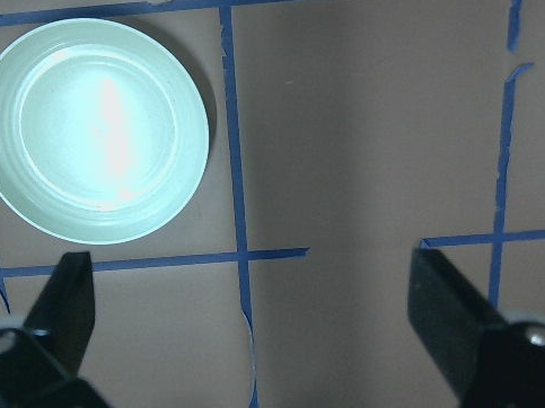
For alignment with the plate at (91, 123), what lateral step should the arm take?
A: 4.9 inches right
B: 4.9 inches left
-> B
Where along the depth axis is the plate, counting from the camera?
A: 5.5 inches
B: 18.2 inches
C: 3.0 inches
D: 10.0 inches
-> B
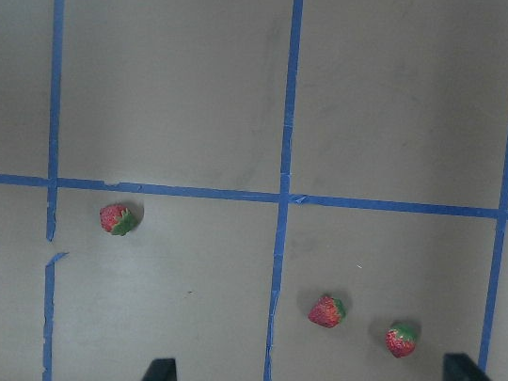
For alignment with the strawberry at (327, 313), what lateral step should the arm take?
A: 1.6 inches right
B: 1.6 inches left
-> A
Where along the depth axis is the strawberry at (327, 313), counting from the camera?
A: 11.0 inches
B: 6.9 inches
C: 17.7 inches
-> C
